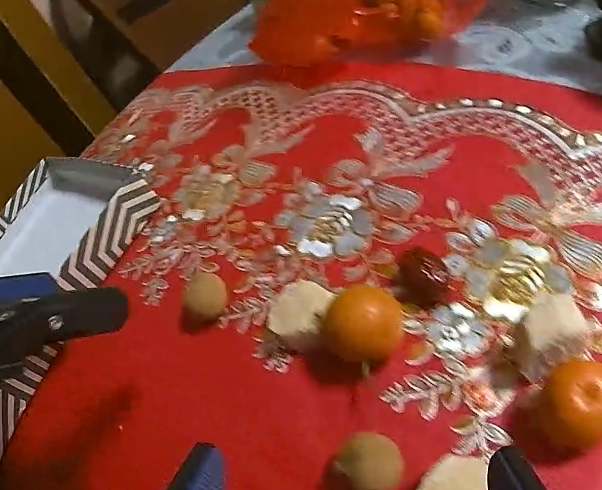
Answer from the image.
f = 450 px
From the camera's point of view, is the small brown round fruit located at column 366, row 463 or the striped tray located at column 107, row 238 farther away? the striped tray
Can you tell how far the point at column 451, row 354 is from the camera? 179 millimetres
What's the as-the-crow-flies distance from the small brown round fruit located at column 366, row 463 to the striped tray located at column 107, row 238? 240 millimetres
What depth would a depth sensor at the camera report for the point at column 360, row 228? 243 millimetres
